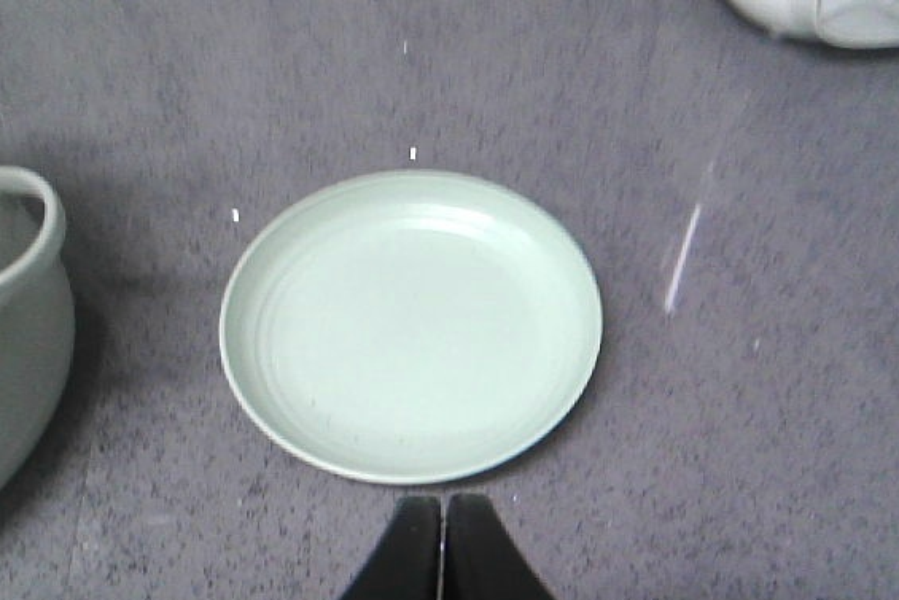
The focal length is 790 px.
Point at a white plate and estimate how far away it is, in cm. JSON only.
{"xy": [411, 317], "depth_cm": 42.6}
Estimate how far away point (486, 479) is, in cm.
38.4
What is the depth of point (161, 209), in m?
0.483
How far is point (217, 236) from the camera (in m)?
0.470
